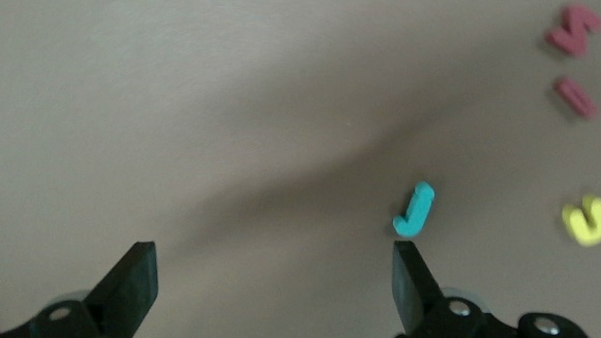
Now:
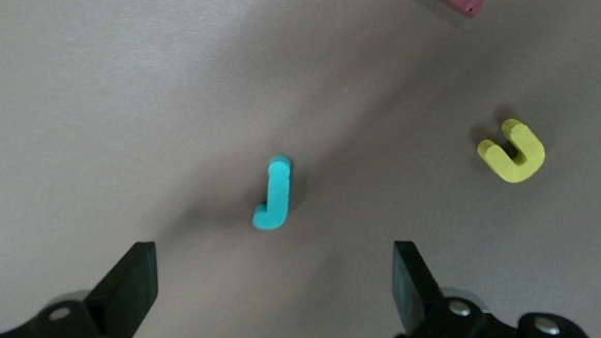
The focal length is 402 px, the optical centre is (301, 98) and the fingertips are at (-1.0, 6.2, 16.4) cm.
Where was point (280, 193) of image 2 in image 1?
[422, 211]
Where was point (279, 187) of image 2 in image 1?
[423, 207]
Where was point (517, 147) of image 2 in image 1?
[592, 215]
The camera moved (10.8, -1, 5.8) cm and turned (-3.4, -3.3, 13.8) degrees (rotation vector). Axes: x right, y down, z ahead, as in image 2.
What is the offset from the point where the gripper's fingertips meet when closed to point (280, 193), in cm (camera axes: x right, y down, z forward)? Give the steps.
In image 1: (422, 211)
Lens distortion: small
Corrected for the turn = (422, 211) rotated by (3.4, 3.3, -13.8) degrees = (467, 153)
Parallax in x = 467 − 280 = 187 px
Pixels from centre = 467 − 301 = 166 px
Depth = (focal length × move right − pixels from centre × move ahead) / parallax = (402 × 10.8 − 166 × 5.8) / 187 = (4341.6 − 962.8) / 187 = 3378.8 / 187 = 18.1 cm
Right of the camera = (x − centre x) × depth / focal length = (280 − 301) × 18.1 / 402 = -0.9 cm
Down from the camera = (y − centre y) × depth / focal length = (193 − 98) × 18.1 / 402 = 4.3 cm
Offset = (right, down, depth) − fingertips = (-0.9, 4.3, 18.1) − (-1.0, 6.2, 16.4) = (0.1, -1.9, 1.7) cm
Would closing now pinch that exact spot? no
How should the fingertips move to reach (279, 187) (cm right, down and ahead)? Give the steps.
In image 1: (423, 207)
Lens distortion: small
Corrected for the turn = (423, 207) rotated by (3.4, 3.3, -13.8) degrees = (467, 149)
Parallax in x = 467 − 279 = 188 px
Pixels from centre = 467 − 301 = 166 px
Depth = (focal length × move right − pixels from centre × move ahead) / parallax = (402 × 10.8 − 166 × 5.8) / 188 = (4341.6 − 962.8) / 188 = 3378.8 / 188 = 18.0 cm
Right of the camera = (x − centre x) × depth / focal length = (279 − 301) × 18.0 / 402 = -1.0 cm
Down from the camera = (y − centre y) × depth / focal length = (187 − 98) × 18.0 / 402 = 4.0 cm
Offset = (right, down, depth) − fingertips = (-1.0, 4.0, 18.0) − (-1.0, 6.2, 16.4) = (0.0, -2.2, 1.6) cm
Would closing now pinch that exact spot? no
